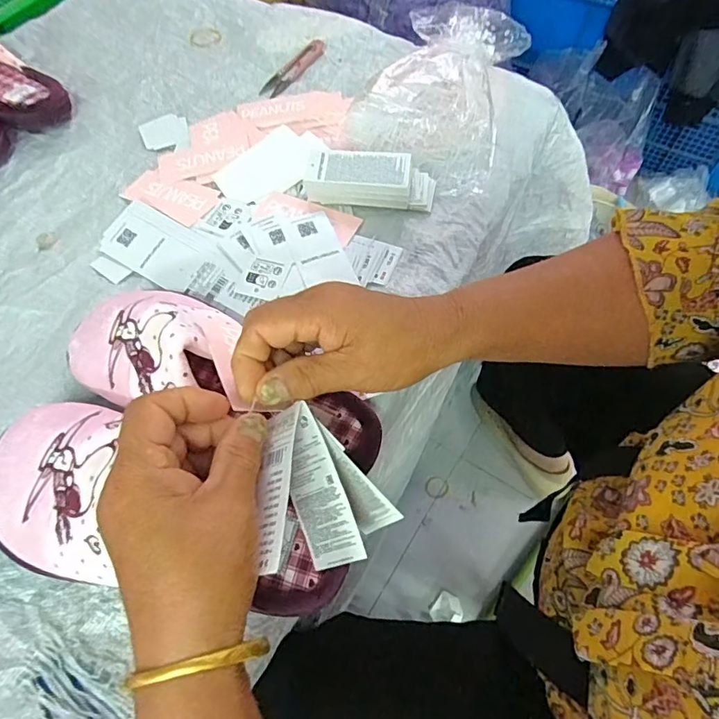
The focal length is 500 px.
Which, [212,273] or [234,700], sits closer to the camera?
[234,700]

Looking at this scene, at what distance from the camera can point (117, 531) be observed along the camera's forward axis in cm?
21.9

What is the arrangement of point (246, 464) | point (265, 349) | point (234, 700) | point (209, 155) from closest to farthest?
point (234, 700) → point (246, 464) → point (265, 349) → point (209, 155)

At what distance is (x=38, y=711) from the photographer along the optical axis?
0.284m

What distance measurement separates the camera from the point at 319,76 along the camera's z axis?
576mm

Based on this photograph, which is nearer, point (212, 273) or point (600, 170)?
point (212, 273)

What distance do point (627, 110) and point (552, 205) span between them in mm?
636

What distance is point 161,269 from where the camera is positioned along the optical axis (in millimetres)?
445

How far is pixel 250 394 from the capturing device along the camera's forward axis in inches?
11.22

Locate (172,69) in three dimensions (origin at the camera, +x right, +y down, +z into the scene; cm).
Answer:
(-21.8, -33.8, 58.2)

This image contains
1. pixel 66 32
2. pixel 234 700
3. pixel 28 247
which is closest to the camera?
pixel 234 700

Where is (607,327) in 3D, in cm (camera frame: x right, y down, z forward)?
(15.1, -2.0, 30.5)

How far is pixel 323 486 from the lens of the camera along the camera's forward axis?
29.4 centimetres

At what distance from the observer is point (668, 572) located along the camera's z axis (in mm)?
238

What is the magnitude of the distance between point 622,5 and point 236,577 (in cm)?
116.6

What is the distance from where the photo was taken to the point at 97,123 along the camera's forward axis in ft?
1.776

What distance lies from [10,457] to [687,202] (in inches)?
52.46

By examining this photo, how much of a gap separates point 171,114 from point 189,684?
1.795 feet

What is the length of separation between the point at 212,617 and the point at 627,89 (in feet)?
4.197

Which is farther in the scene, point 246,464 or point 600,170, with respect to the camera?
point 600,170

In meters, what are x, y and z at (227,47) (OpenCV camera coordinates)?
(-0.158, -0.373, 0.597)

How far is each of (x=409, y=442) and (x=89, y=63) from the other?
0.571 m

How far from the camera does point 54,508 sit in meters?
0.293
